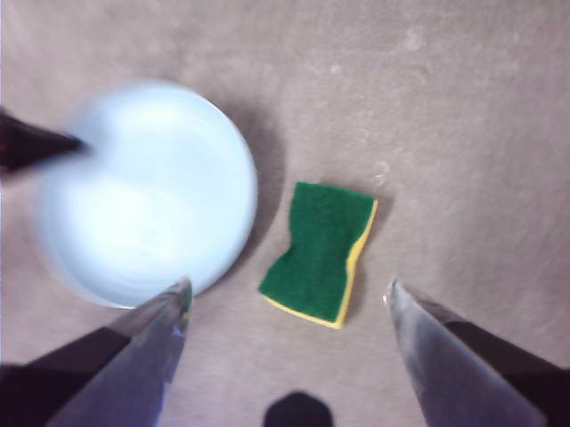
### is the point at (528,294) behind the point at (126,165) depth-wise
No.

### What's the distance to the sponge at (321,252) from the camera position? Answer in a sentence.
It's roughly 305 mm from the lens.

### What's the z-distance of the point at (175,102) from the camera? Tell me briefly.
Maybe 417 mm.

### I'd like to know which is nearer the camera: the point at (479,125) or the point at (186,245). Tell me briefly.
The point at (479,125), by the look of it.

